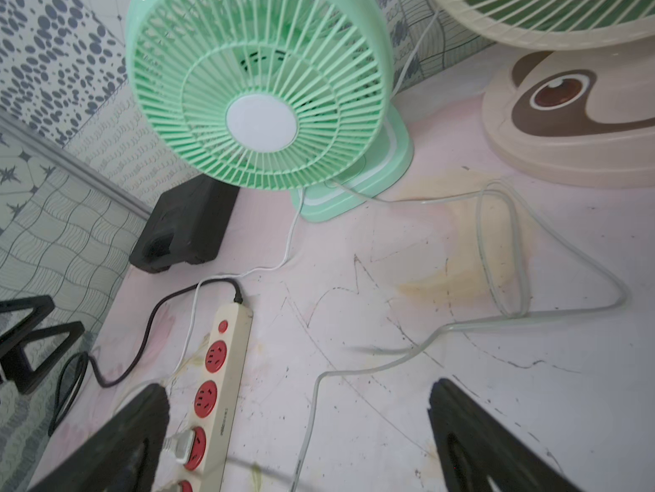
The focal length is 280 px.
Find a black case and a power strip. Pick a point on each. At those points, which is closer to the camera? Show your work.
Black case: pixel (185, 228), depth ≈ 53.9 cm
Power strip: pixel (213, 405), depth ≈ 33.1 cm
Compare the depths: 33.1 < 53.9
Closer to the camera: power strip
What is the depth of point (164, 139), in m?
0.281
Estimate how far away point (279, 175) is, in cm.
31.4
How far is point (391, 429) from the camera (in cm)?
24.2
